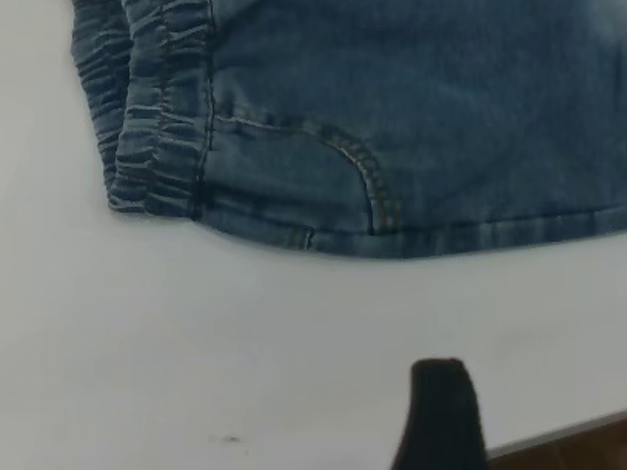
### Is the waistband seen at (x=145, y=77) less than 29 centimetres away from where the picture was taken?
Nope.

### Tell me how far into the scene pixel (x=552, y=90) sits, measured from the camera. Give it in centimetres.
41.6 centimetres.

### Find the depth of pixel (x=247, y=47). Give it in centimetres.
42.3 centimetres.

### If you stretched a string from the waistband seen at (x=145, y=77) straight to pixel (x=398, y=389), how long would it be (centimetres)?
17.6 centimetres.

